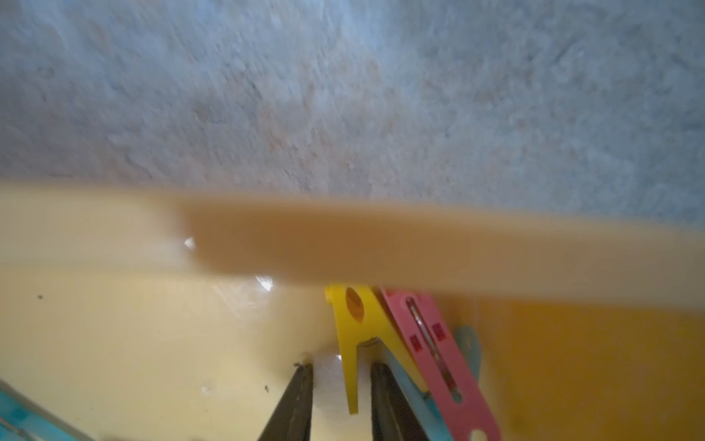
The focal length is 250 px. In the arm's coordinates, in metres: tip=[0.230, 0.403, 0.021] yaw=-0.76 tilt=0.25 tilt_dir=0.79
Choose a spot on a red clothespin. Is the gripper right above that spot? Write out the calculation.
Red clothespin: at (435, 344)
Going straight down, the gripper lands at: (344, 373)
Gap right in the image ≈ 0.027 m
Gap up in the image ≈ 0.022 m
Image right, in the arm's axes = (cos(yaw), sin(yaw)) = (cos(-0.76), sin(-0.76)) = (0.725, -0.689)
Image up, in the arm's axes = (-sin(yaw), cos(yaw)) = (0.689, 0.725)
Move = gap right * image right + gap up * image up = 0.027 * (0.725, -0.689) + 0.022 * (0.689, 0.725) = (0.035, -0.003) m
New position = tip + move = (0.230, 0.403) + (0.035, -0.003) = (0.265, 0.400) m
Distance to move = sqrt(0.035^2 + (-0.003)^2) = 0.035 m
Lined up (within 0.02 m)? 0.035 >= 0.02, so no
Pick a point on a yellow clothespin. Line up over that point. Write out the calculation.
Yellow clothespin: at (358, 325)
Going straight down, the gripper lands at: (344, 373)
Gap right in the image ≈ 0.004 m
Gap up in the image ≈ 0.023 m
Image right, in the arm's axes = (cos(yaw), sin(yaw)) = (cos(-0.76), sin(-0.76)) = (0.725, -0.689)
Image up, in the arm's axes = (-sin(yaw), cos(yaw)) = (0.689, 0.725)
Move = gap right * image right + gap up * image up = 0.004 * (0.725, -0.689) + 0.023 * (0.689, 0.725) = (0.019, 0.014) m
New position = tip + move = (0.230, 0.403) + (0.019, 0.014) = (0.249, 0.417) m
Distance to move = sqrt(0.019^2 + 0.014^2) = 0.024 m
Lined up before moving (within 0.02 m)? 0.024 >= 0.02, so no
